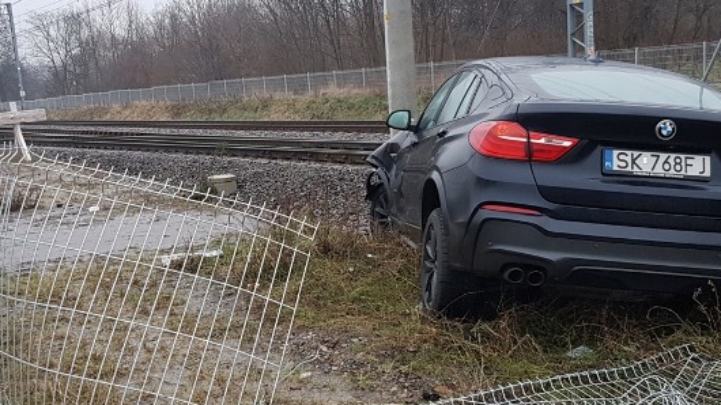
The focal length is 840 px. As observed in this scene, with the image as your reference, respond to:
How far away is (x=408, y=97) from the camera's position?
11.3m

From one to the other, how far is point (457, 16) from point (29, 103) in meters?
43.5

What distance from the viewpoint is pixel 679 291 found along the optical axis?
4.11m

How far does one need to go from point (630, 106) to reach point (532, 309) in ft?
4.25

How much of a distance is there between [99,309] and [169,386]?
1331mm

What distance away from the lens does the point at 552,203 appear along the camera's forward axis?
4038 mm

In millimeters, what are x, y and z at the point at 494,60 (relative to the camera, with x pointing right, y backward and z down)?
(850, -5378, -905)

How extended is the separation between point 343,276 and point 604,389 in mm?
2473

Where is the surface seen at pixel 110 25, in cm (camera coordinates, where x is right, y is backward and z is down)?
(-2371, -7827, -1686)

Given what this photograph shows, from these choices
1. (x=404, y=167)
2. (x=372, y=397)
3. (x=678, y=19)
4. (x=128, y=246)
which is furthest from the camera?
(x=678, y=19)

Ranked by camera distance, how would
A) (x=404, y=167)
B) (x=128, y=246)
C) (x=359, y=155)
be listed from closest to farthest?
(x=128, y=246), (x=404, y=167), (x=359, y=155)

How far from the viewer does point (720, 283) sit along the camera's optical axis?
4.12m

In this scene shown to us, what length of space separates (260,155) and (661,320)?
9662 millimetres

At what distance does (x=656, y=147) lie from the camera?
13.4ft

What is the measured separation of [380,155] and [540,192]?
2.75 meters

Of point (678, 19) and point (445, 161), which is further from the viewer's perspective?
point (678, 19)

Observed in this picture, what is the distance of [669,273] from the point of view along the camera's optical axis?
158 inches

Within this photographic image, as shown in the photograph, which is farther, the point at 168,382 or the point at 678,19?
the point at 678,19

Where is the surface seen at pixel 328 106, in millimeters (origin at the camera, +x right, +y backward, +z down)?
(-1227, -31809, -3651)

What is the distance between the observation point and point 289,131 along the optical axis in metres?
21.5

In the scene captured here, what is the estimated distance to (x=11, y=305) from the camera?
9.71 ft

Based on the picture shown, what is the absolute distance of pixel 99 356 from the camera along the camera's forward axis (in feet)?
12.6
